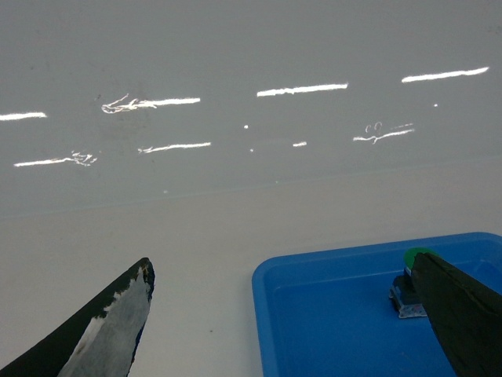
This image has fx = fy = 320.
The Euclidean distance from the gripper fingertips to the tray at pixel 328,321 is 0.27 meters.
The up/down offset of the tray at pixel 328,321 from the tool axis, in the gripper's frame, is 0.22 meters down.
